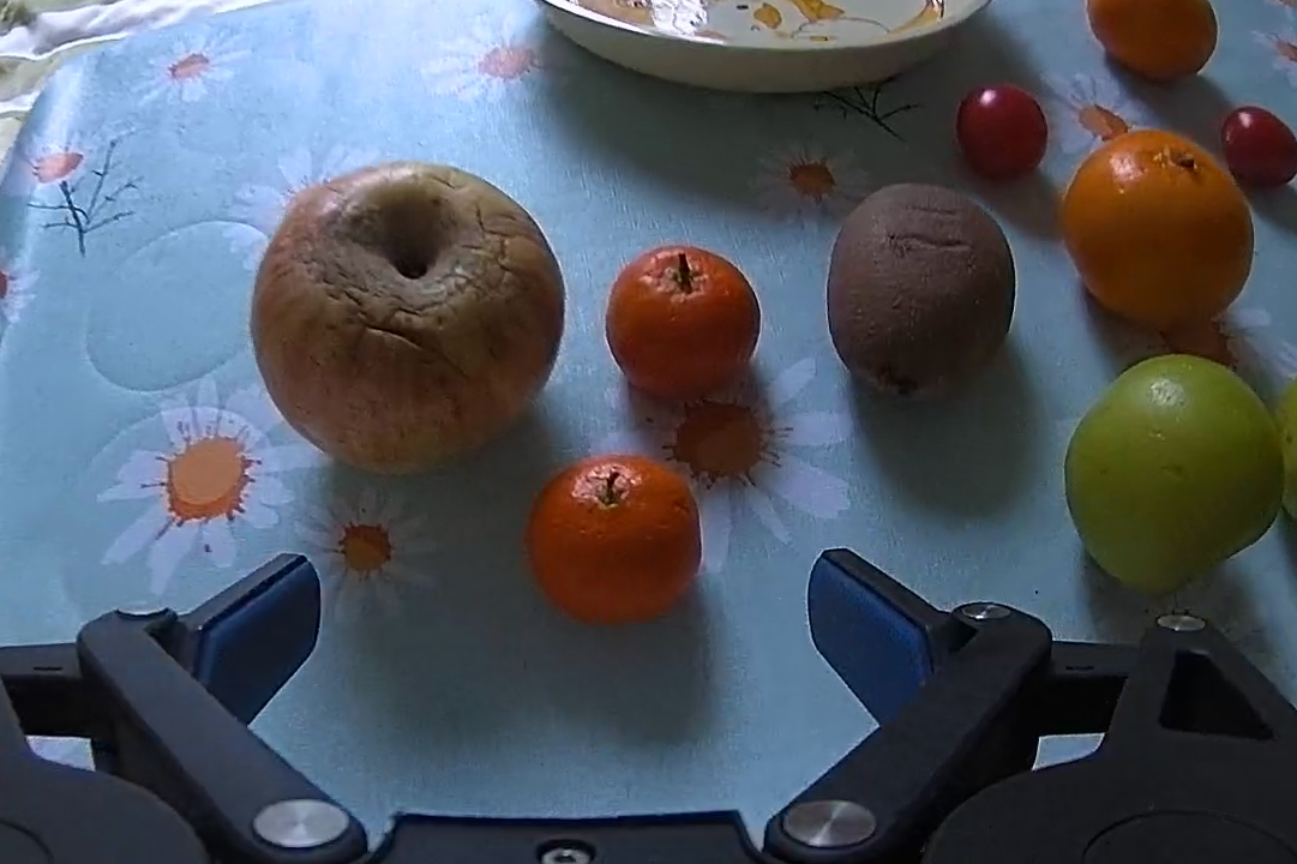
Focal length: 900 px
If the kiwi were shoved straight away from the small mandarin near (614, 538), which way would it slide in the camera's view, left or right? right
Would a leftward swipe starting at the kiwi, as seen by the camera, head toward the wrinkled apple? yes
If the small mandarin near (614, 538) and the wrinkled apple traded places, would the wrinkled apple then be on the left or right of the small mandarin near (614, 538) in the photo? right
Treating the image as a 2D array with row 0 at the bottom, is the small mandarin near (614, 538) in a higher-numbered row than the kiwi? no
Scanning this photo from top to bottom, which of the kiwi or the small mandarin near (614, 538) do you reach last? the small mandarin
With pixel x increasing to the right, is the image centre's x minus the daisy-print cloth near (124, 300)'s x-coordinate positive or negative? positive
